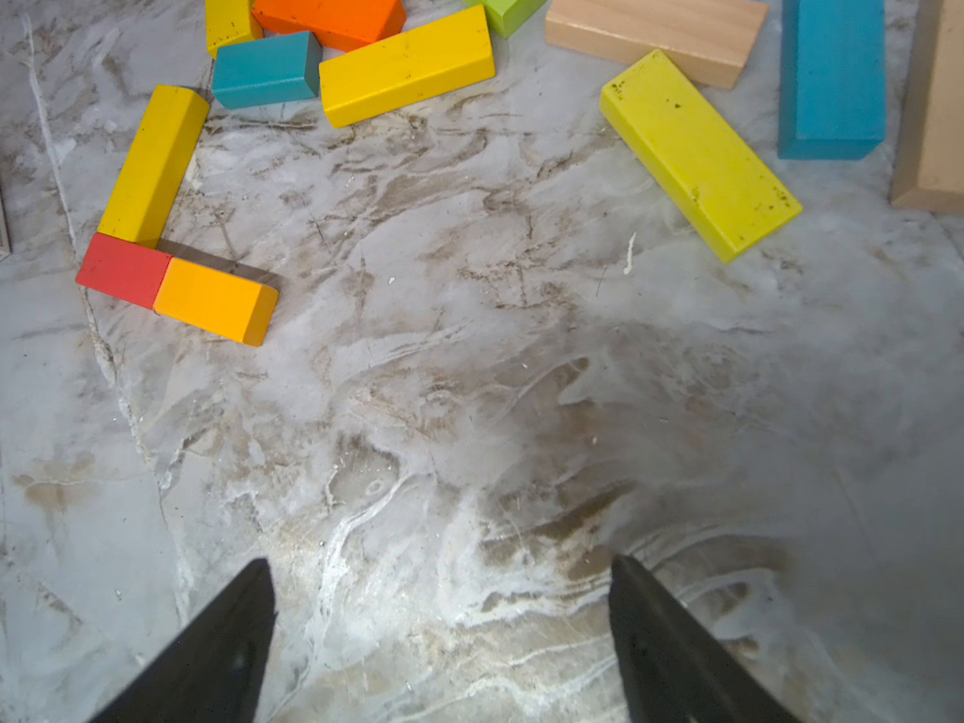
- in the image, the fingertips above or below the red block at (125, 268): Below
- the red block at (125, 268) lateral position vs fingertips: Left 18 centimetres
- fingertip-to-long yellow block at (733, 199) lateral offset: Right 11 centimetres
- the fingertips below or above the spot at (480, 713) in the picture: Above
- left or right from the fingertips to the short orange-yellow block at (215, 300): Left
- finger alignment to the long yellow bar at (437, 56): Left 1 centimetre; up 11 centimetres
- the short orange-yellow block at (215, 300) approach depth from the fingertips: 14 centimetres
